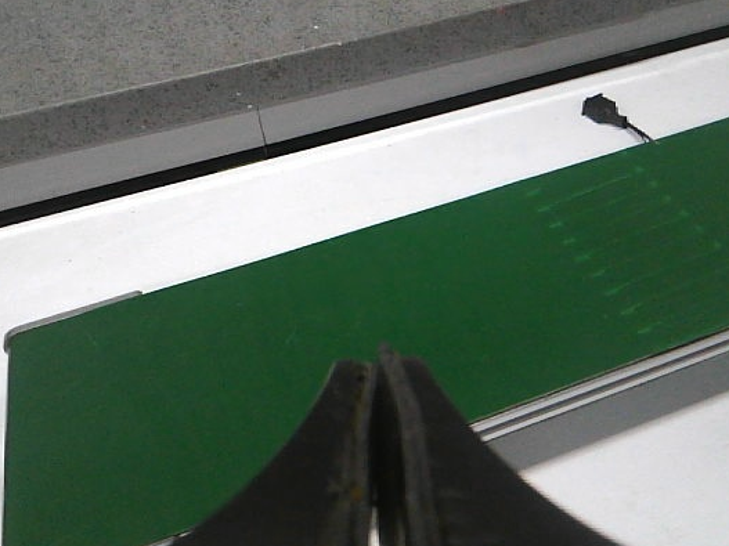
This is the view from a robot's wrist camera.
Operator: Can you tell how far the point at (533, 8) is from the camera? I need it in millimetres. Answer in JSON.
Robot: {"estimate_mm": 553}
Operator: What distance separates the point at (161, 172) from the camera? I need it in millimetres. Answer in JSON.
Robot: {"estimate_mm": 576}
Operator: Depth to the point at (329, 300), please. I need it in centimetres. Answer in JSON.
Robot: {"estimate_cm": 38.8}
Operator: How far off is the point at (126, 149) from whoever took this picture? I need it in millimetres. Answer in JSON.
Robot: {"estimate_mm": 547}
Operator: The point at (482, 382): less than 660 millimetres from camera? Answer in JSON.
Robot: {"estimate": true}
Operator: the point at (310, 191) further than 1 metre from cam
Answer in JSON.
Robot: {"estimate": false}
